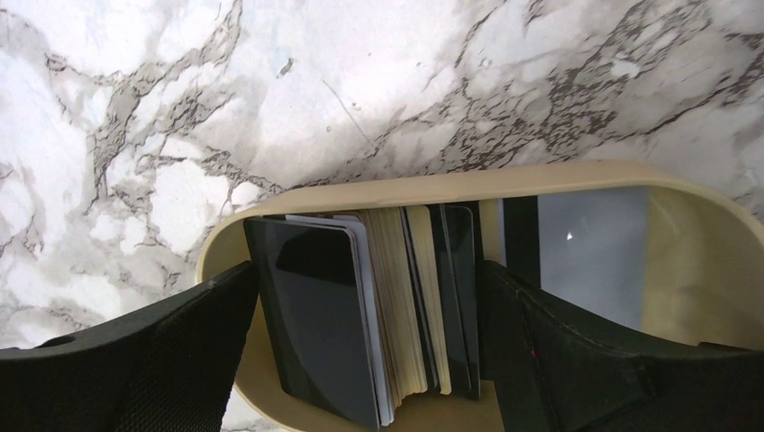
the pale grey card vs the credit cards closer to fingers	the credit cards
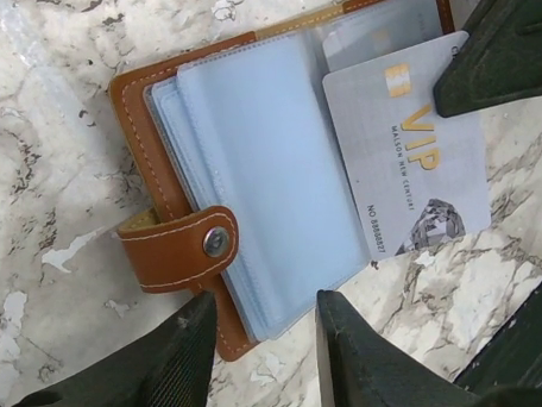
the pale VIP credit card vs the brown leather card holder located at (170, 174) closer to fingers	the brown leather card holder
